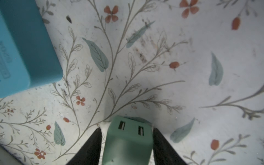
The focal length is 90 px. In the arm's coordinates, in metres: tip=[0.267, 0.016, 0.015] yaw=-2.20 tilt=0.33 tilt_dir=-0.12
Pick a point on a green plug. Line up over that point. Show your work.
Green plug: pixel (128, 142)
Spot straight below the gripper: (126, 133)
Offset right in the picture ≈ 0.005 m
Offset up in the picture ≈ 0.007 m, ignoring height (the point only appears below the landing spot because of the viewpoint)
Picture right, in the arm's axes = (cos(yaw), sin(yaw)) = (cos(-2.20), sin(-2.20)) = (-0.589, -0.808)
Picture up, in the arm's axes = (-sin(yaw), cos(yaw)) = (0.808, -0.589)
Move = offset right · picture right + offset up · picture up = 0.005 · (-0.589, -0.808) + 0.007 · (0.808, -0.589) = (0.003, -0.008) m
Goal = tip + move = (0.267, 0.016) + (0.003, -0.008) = (0.270, 0.008) m
Distance to move = √(0.003² + (-0.008)²) = 0.009 m
Lined up to begin with (within 0.02 m)? 0.009 < 0.02, so yes
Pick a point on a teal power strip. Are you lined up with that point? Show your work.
Teal power strip: pixel (21, 49)
Spot straight below the gripper: (126, 133)
Offset right in the picture ≈ -0.073 m
Offset up in the picture ≈ 0.074 m
Picture right, in the arm's axes = (cos(yaw), sin(yaw)) = (cos(-2.20), sin(-2.20)) = (-0.589, -0.808)
Picture up, in the arm's axes = (-sin(yaw), cos(yaw)) = (0.808, -0.589)
Move = offset right · picture right + offset up · picture up = -0.073 · (-0.589, -0.808) + 0.074 · (0.808, -0.589) = (0.103, 0.015) m
Goal = tip + move = (0.267, 0.016) + (0.103, 0.015) = (0.370, 0.031) m
Distance to move = √(0.103² + 0.015²) = 0.104 m
Lined up (within 0.02 m)? 0.104 ≥ 0.02, so no
